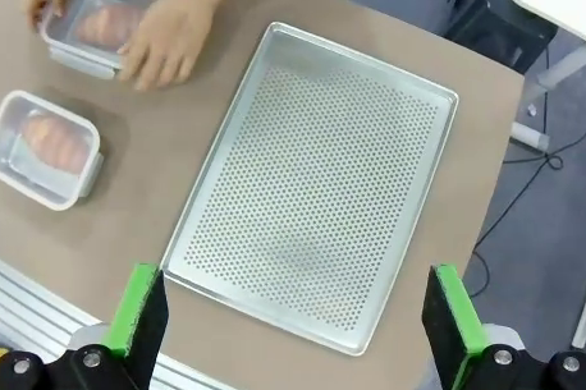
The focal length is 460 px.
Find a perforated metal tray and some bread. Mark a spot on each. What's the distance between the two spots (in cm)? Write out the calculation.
Perforated metal tray: pixel (297, 224), depth: about 63.5 cm
Bread: pixel (53, 138), depth: about 61.7 cm
Offset across the image: about 37.7 cm
Depth offset = 63.5 - 61.7 = 1.8 cm
Total distance = sqrt(offset across the image^2 + depth offset^2) = sqrt(37.7^2 + 1.8^2) = 37.7 cm
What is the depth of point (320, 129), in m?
0.660
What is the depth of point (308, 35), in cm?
67.4
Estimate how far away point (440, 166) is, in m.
0.649
